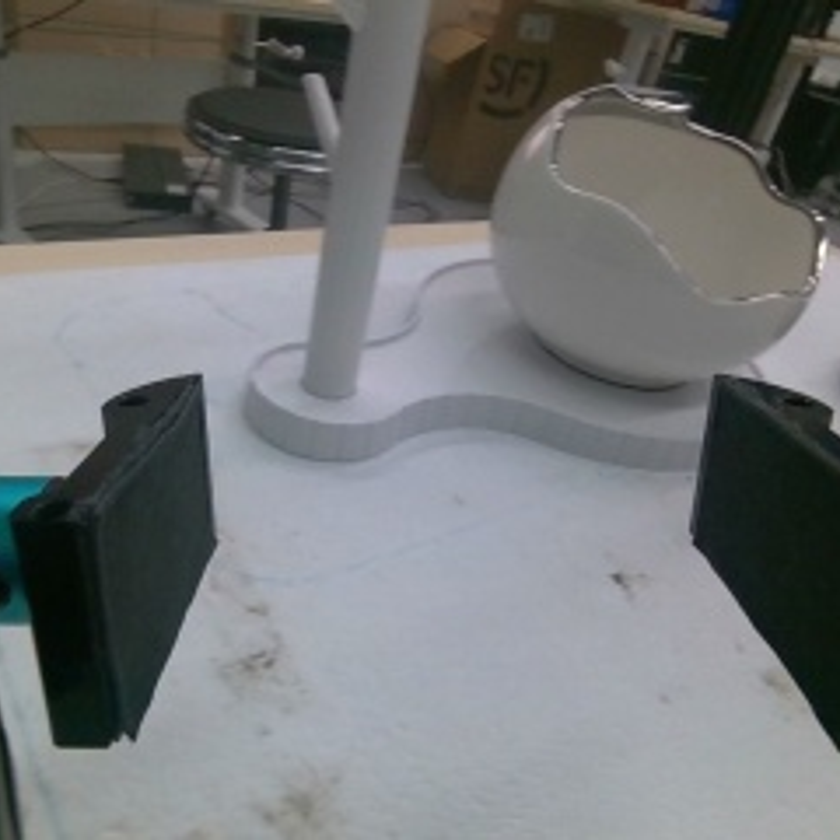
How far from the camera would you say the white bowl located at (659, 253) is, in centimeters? It's about 26.5 cm away.
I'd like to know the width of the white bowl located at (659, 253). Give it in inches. About 4.8 in.
